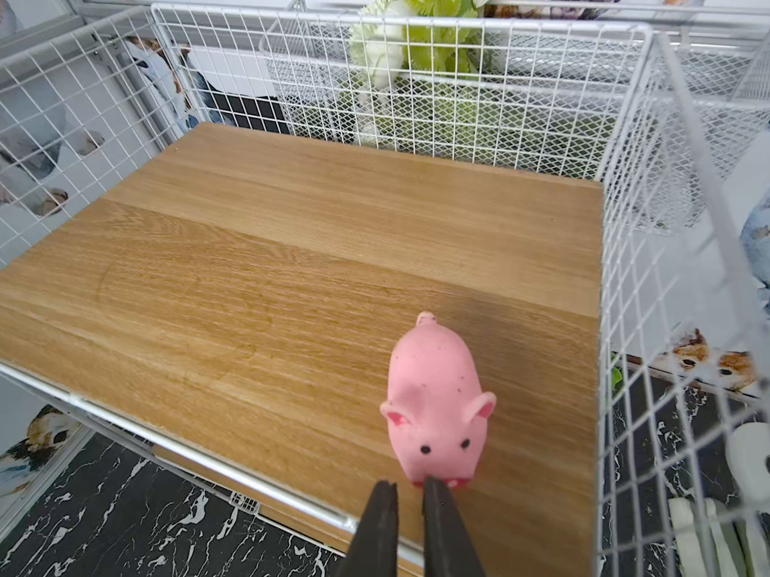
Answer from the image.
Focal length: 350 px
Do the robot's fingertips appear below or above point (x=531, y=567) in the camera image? above
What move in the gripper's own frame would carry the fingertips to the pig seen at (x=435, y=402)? right by 0.6 cm, up by 2.2 cm and forward by 1.0 cm
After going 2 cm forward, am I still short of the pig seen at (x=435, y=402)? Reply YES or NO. NO
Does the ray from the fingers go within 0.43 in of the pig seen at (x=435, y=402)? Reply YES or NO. NO
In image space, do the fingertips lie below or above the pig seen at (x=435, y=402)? below
